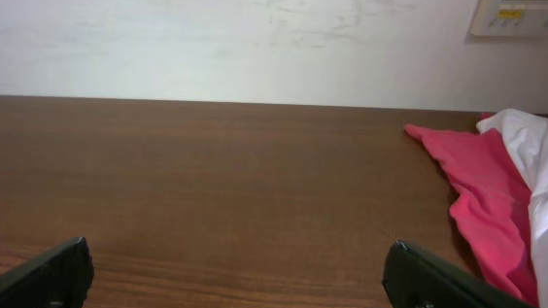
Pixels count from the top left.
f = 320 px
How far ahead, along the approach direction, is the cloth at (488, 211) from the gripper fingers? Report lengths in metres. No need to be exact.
0.21 m
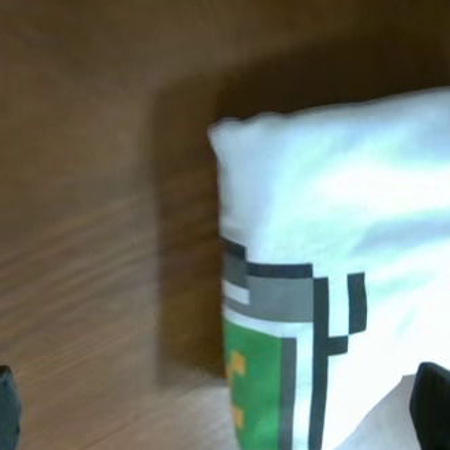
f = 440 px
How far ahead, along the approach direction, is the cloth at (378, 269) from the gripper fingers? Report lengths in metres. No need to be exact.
0.11 m
